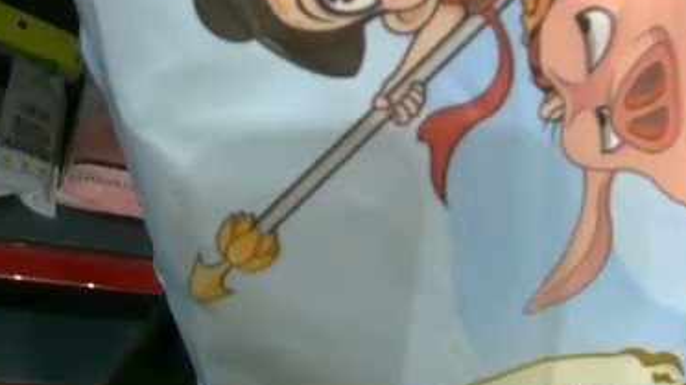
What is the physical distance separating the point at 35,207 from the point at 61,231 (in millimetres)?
36

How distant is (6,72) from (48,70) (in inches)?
2.03

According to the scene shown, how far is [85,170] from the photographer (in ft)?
2.14

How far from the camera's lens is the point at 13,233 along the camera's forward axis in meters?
0.63

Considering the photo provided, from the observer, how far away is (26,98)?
67.1 cm

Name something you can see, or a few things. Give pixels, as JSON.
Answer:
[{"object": "cartoon-printed pack", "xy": [452, 159]}]

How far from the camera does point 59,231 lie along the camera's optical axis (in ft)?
2.13

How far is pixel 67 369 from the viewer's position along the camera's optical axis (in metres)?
0.94

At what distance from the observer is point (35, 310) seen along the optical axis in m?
0.96

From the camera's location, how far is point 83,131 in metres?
0.68

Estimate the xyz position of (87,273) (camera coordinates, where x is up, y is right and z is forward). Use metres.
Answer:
(-0.088, -0.276, 0.654)

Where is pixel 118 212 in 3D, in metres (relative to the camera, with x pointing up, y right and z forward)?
(-0.023, -0.245, 0.663)

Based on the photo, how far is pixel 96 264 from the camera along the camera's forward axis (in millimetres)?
649
